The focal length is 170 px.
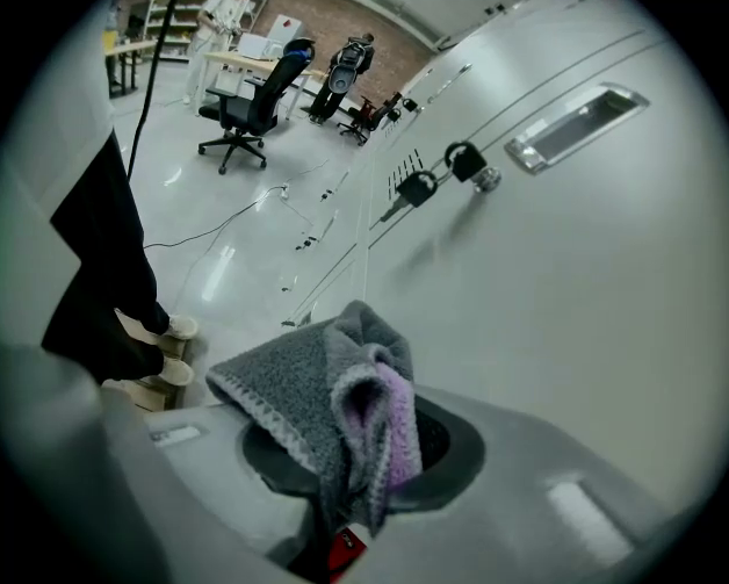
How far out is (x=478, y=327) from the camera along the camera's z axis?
0.079m

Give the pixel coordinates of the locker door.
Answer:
(554, 295)

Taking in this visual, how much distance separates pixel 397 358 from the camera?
0.116 meters

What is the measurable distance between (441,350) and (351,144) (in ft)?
11.347

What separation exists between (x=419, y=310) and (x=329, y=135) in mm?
3302

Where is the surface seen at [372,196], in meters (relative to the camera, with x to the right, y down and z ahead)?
(0.012, -0.160, 0.271)

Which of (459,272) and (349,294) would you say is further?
(349,294)

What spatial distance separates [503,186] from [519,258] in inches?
2.07

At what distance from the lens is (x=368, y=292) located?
183 millimetres

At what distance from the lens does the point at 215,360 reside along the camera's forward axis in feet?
2.338

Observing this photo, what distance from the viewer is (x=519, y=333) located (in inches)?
2.40

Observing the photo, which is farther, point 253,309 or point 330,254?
point 253,309

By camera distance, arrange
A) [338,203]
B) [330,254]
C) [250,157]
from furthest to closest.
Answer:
1. [250,157]
2. [338,203]
3. [330,254]

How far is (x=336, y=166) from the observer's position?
1918mm

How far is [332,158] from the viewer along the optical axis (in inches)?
76.94

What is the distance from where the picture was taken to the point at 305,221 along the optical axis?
53.76 inches

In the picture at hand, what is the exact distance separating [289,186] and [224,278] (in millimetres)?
1038

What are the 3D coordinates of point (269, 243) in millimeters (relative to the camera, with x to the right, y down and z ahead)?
(-671, -345, 1129)
